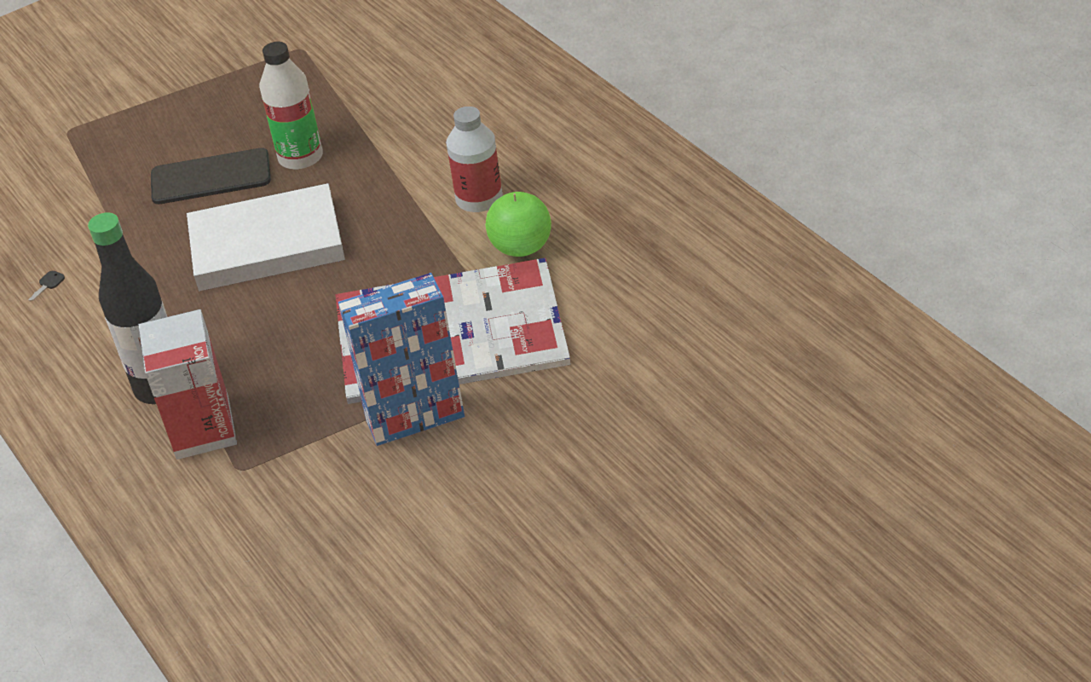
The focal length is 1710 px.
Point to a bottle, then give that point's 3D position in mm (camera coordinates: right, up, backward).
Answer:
(473, 162), at (-83, 205, -1966)

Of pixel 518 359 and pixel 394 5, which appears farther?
pixel 394 5

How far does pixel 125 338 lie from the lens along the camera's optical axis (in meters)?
1.768

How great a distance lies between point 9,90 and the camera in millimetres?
2283

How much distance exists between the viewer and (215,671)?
1.581 m

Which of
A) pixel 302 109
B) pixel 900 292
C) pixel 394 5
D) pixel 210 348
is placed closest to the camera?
pixel 210 348

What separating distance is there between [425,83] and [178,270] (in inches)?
17.00

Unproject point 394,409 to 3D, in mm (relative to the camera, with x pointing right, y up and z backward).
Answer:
(-153, -70, -1738)

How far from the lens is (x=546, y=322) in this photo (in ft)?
6.092

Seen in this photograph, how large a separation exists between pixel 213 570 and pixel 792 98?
192.2 centimetres

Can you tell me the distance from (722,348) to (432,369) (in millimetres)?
319

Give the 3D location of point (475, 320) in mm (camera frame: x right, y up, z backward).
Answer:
(-77, 22, -1869)

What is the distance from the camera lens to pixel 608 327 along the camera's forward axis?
1859 millimetres

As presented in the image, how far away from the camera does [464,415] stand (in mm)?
1780

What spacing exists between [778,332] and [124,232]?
0.792 meters

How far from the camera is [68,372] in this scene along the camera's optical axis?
188.3 centimetres

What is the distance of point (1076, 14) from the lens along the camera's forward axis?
338.7cm

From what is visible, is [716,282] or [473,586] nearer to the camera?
[473,586]
